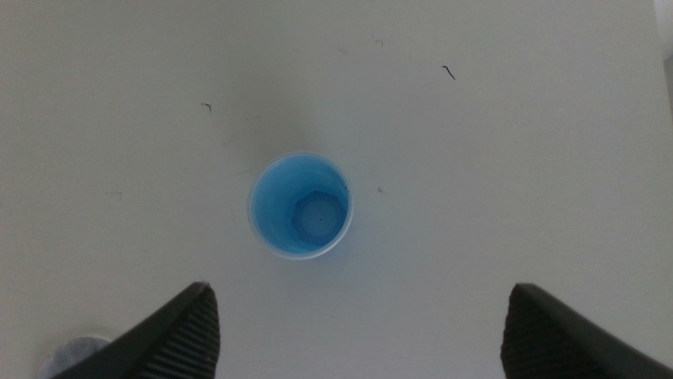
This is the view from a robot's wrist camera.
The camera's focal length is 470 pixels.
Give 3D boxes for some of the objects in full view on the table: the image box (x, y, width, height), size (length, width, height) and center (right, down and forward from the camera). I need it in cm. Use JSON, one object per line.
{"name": "blue plastic cup", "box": [249, 153, 104, 107], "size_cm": [7.0, 5.4, 8.3], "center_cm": [-2.3, 1.5, 35.2]}

